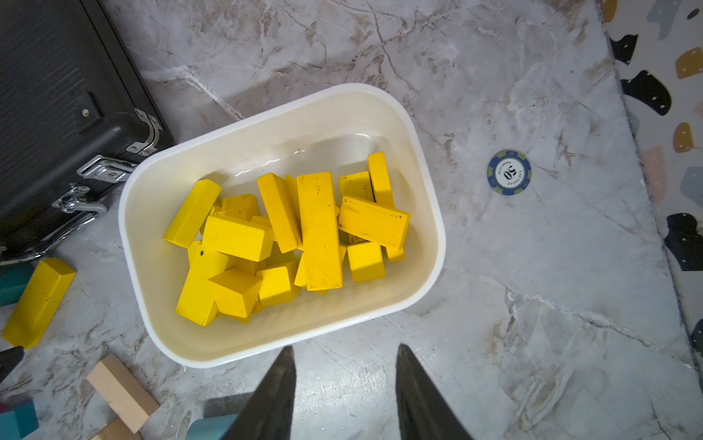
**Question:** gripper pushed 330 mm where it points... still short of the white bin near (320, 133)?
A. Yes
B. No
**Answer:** B

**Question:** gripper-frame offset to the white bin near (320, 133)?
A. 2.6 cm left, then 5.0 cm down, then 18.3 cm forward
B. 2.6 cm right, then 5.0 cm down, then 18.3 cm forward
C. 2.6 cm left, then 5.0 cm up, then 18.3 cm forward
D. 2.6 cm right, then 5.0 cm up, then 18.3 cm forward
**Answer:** C

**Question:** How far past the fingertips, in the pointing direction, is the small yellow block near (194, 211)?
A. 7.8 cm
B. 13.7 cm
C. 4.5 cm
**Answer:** B

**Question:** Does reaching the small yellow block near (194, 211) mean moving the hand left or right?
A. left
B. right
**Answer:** A

